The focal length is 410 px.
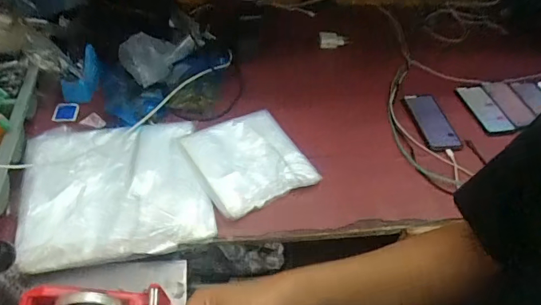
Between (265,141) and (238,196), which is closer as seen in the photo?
(238,196)

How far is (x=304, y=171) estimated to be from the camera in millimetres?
797

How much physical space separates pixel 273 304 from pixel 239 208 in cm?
33.1

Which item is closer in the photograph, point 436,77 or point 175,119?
point 175,119

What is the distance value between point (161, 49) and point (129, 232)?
0.420 meters

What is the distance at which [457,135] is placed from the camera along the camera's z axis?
91.2cm

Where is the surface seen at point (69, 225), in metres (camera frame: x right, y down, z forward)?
(-0.337, 0.122, 0.669)

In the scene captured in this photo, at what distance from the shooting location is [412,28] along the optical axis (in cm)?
117.9

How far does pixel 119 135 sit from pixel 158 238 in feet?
0.847

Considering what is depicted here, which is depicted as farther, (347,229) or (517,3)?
(517,3)

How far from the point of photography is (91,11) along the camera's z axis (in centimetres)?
104.4

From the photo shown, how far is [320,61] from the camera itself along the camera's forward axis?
1235 mm

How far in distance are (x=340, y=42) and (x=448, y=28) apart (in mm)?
288

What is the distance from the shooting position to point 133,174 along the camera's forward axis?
2.486 ft

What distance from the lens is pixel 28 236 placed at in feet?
2.150

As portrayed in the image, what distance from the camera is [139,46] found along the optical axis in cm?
86.4

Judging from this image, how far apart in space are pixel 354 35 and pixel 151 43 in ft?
2.052

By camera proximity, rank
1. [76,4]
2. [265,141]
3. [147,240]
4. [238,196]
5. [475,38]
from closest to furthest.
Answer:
[147,240] < [238,196] < [265,141] < [76,4] < [475,38]

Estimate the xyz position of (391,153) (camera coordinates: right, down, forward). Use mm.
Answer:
(249, 4, 871)

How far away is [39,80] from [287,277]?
0.710 meters

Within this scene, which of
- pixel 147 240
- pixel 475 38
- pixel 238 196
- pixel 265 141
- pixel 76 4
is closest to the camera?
pixel 147 240

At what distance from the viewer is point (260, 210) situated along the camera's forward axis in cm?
75.7

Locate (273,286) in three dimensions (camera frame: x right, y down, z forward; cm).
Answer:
(0.3, 14.0, 42.9)
